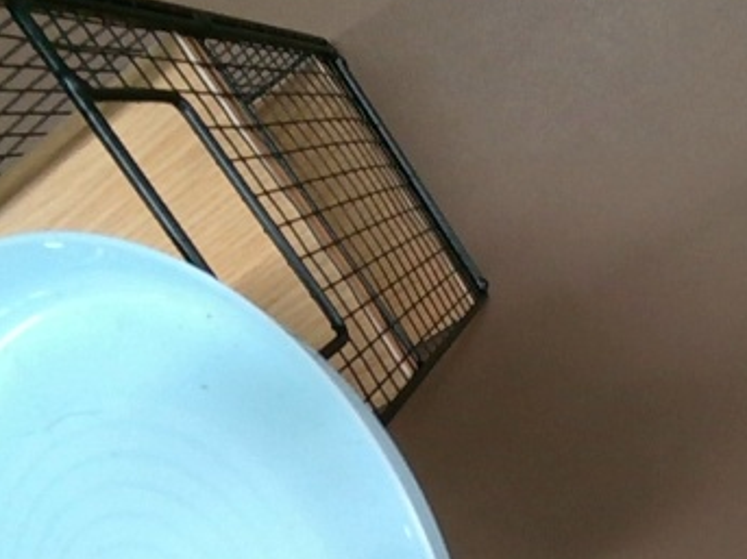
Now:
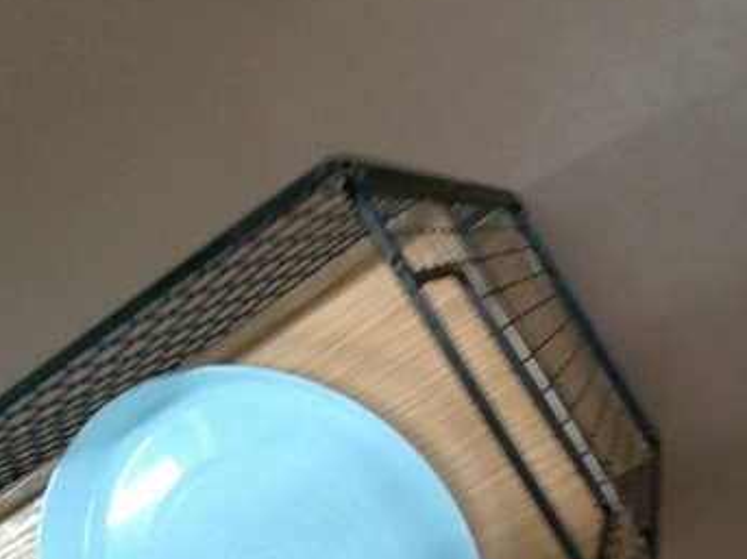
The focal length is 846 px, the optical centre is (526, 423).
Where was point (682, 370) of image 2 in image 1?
[507, 220]
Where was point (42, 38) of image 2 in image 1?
out of view
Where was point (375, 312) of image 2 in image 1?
[136, 148]
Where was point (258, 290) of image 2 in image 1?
[4, 124]
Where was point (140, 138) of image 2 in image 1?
out of view
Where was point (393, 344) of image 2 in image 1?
[156, 181]
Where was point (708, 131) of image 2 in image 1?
out of view
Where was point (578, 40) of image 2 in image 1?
out of view
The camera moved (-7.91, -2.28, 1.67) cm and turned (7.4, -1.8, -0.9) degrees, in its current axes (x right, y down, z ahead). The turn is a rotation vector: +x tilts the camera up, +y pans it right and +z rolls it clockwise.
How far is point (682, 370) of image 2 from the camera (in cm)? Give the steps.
Same point in image 1: (507, 220)
Lens distortion: small
With the camera's turn undone = (507, 220) rotated by (-7.4, 1.8, 0.9) degrees = (536, 333)
Parallax in x = 536 - 682 = -146 px
Pixels from centre = 536 - 526 = 10 px
Depth = (focal length * move right - pixels from centre * move ahead) / parallax = (846 * (-7.91) - 10 * 1.67) / (-146) = (-6691.86 - 16.7) / (-146) = -6708.56 / (-146) = 45.9 cm
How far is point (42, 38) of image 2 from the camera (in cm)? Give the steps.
Same point in image 1: out of view, so can't triangulate
Depth by eye ≈ 46.8 cm
